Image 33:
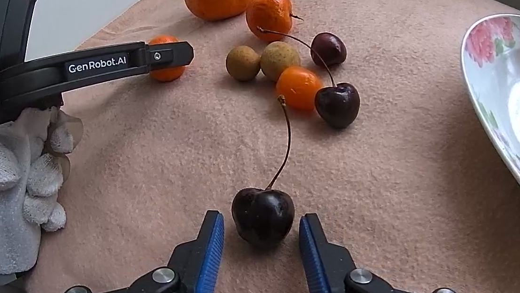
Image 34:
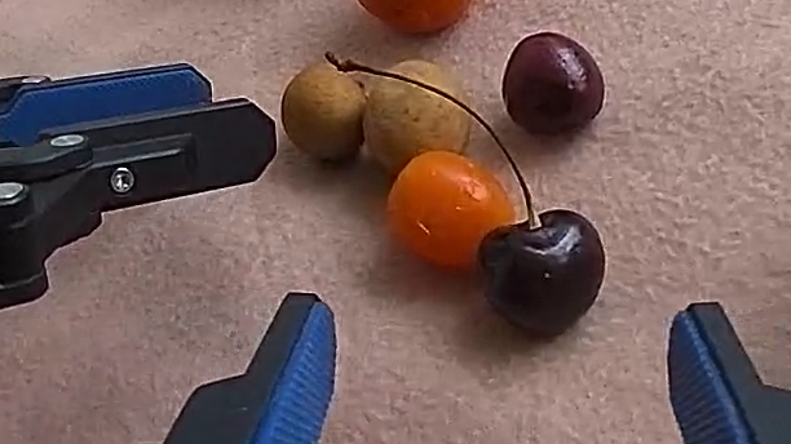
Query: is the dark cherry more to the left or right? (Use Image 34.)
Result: Right
